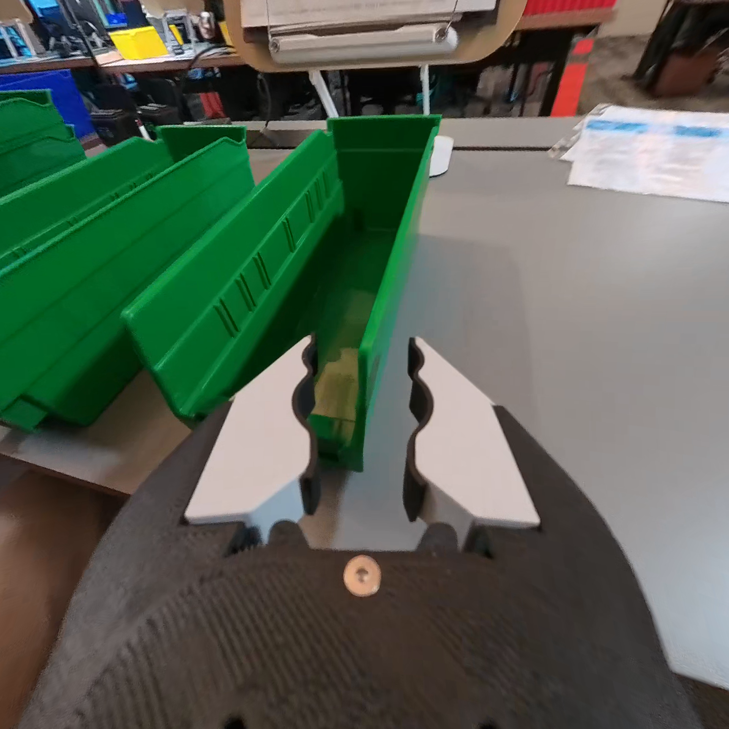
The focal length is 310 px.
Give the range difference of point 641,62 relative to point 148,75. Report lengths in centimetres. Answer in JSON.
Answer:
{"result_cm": 158}
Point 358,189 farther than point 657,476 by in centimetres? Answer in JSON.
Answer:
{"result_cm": 15}
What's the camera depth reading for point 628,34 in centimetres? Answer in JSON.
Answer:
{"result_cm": 463}
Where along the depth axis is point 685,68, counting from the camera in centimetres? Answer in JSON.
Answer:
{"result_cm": 276}
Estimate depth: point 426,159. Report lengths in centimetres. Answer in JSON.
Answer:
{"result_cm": 21}
